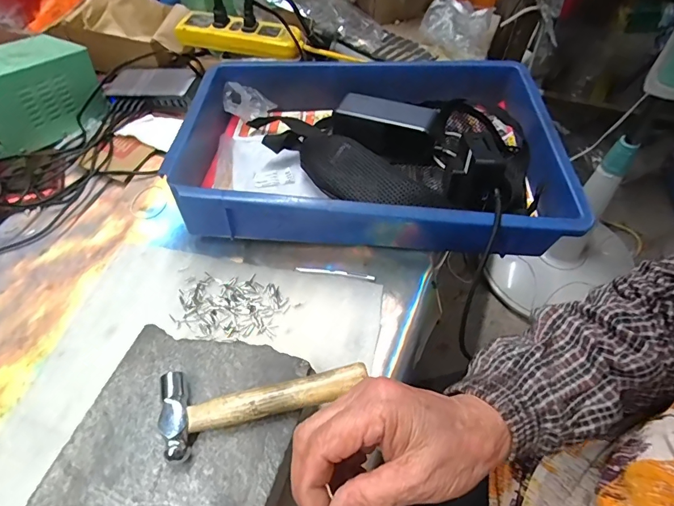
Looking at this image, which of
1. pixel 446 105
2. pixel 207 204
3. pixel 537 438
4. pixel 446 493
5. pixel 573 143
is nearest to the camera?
pixel 446 493

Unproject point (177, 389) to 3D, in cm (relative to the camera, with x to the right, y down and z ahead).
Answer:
(-11.7, 10.0, 30.6)

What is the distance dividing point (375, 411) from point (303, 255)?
0.27 metres

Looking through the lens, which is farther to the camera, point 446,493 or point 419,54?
point 419,54

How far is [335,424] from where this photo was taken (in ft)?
0.71

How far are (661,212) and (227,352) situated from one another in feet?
4.28

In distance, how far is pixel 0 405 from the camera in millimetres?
376

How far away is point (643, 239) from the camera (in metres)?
1.19

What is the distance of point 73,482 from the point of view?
28.6 cm

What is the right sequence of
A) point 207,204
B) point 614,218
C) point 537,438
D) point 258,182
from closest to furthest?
point 537,438 → point 207,204 → point 258,182 → point 614,218

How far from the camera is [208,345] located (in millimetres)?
343

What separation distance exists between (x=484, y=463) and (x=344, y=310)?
21.9 cm

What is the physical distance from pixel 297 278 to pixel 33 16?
0.66 meters

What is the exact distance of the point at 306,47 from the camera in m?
0.60

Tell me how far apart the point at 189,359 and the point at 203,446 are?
0.07 meters

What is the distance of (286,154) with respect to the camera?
53.4 cm

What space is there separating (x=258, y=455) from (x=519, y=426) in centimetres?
17.6

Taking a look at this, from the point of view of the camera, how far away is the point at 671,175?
122.7 cm

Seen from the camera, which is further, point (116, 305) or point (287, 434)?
point (116, 305)

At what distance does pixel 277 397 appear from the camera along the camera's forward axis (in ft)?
1.00

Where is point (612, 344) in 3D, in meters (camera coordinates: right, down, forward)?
(0.194, 0.064, 0.294)

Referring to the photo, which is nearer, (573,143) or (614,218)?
(614,218)

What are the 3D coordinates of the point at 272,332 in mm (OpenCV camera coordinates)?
(-63, 79, 410)
